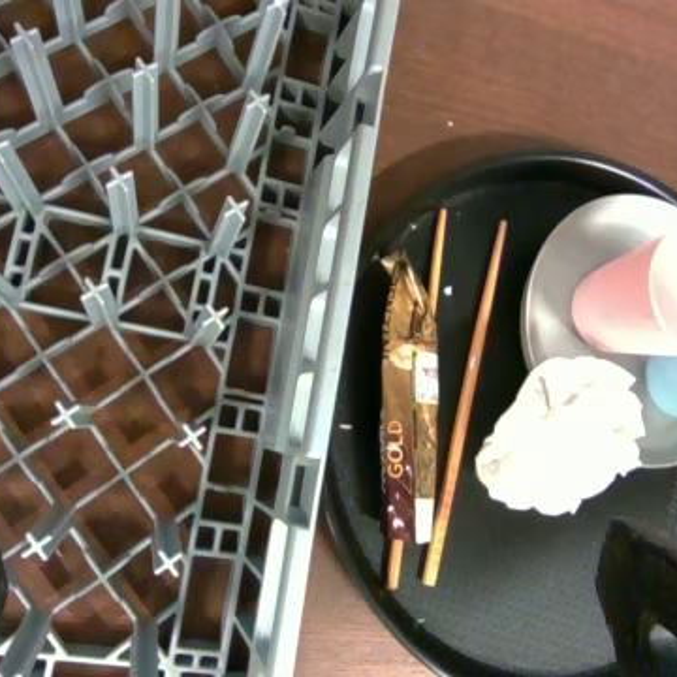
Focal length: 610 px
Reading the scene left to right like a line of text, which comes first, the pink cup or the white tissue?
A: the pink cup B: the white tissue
B

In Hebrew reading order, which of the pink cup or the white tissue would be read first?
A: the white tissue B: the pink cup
B

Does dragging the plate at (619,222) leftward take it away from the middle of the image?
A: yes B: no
B

